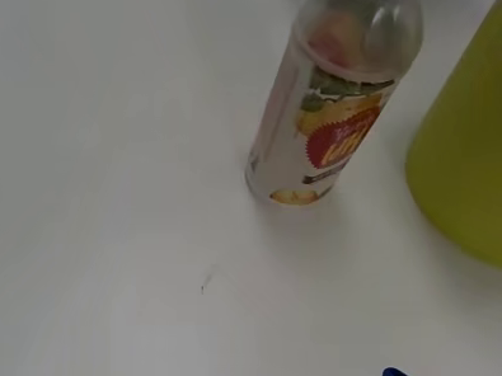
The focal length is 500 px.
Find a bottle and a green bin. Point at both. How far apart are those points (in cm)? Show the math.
Bottle: at (331, 79), depth ≈ 26.1 cm
Green bin: at (463, 168), depth ≈ 33.9 cm
Gap in the image plane ≈ 11.7 cm
Depth gap = 33.9 − 26.1 = 7.8 cm
Straight-line distance = √(gap in the image plane² + depth gap²) = √(11.7² + 7.8²) = 14.1 cm
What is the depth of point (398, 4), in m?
0.231
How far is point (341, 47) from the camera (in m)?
0.247
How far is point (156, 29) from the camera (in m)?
0.442
